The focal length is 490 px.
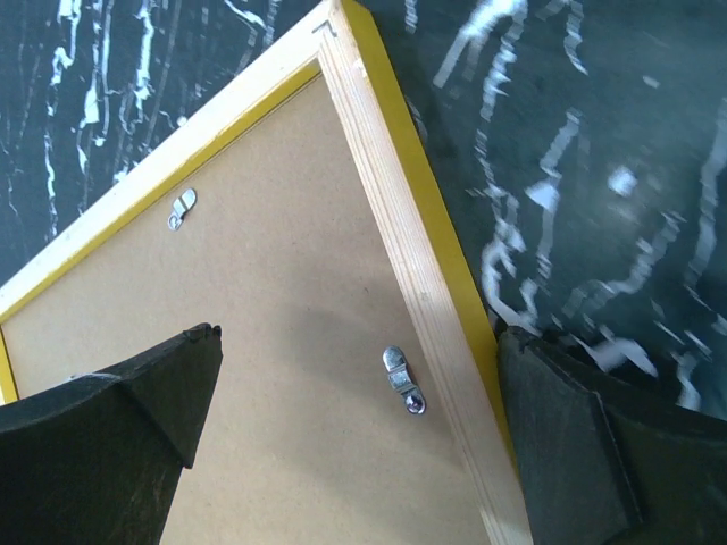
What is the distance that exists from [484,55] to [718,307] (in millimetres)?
96

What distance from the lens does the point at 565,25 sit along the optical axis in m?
0.135

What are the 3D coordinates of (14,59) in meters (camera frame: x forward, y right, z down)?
(0.319, -0.222, -0.135)

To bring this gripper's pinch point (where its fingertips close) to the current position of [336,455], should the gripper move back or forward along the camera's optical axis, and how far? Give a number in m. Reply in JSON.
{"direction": "forward", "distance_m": 0.034}

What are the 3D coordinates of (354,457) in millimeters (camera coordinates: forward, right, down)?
(178, -3, 67)

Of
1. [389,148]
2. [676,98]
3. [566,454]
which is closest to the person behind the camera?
[566,454]

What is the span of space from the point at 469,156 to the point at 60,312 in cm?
26.0

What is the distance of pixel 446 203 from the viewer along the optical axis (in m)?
0.159

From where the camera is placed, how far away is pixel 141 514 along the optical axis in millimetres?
101

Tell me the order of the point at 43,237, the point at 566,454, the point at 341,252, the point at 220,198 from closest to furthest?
the point at 566,454 < the point at 341,252 < the point at 220,198 < the point at 43,237

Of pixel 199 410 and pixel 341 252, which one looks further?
pixel 341 252

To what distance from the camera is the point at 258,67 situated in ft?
0.587

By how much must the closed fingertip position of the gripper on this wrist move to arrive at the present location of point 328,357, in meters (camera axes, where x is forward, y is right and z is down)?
(0.032, -0.010, 0.012)

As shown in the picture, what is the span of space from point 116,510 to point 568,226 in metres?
0.128

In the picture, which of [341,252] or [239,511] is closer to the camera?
[341,252]

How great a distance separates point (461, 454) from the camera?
0.472 ft

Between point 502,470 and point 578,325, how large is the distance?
0.154ft

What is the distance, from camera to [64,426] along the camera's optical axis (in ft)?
0.253

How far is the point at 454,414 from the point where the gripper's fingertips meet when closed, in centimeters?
3.8

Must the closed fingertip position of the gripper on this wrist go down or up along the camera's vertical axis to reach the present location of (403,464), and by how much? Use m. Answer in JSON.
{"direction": "down", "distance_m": 0.046}

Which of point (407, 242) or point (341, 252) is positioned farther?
point (341, 252)

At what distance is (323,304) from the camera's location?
7.08 inches

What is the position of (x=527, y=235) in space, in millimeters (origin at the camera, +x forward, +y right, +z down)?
(145, 49, -11)

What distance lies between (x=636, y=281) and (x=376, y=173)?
79 millimetres

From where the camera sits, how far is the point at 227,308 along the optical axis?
0.209 metres

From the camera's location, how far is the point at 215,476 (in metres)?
0.225

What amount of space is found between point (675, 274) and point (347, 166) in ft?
0.341
